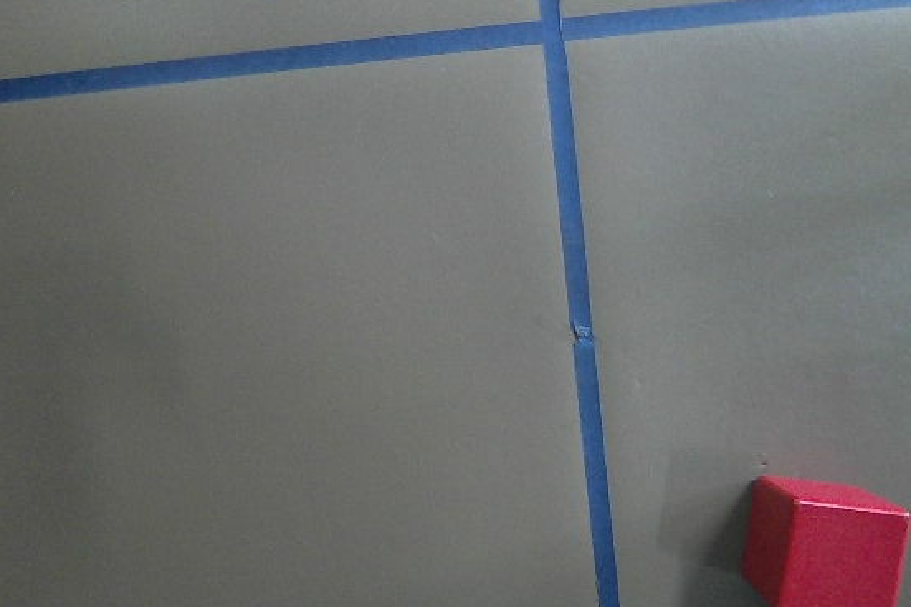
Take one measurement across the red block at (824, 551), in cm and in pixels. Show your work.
Physical size ≈ 6.7 cm
Edges: (744, 541), (904, 561)
Size in pixels = √((904 − 744)² + (561 − 541)²) = 161 px
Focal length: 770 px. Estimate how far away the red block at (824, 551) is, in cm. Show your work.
Distance from the camera = focal length × physical size / size in pixels = 770 × 6.7 / 161 = 32.0 cm
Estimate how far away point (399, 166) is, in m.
0.342
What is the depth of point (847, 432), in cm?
35.4
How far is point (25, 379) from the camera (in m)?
0.347
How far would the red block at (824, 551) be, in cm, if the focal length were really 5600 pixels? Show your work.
Distance from the camera = focal length × physical size / size in pixels = 5600 × 6.7 / 161 = 233.0 cm
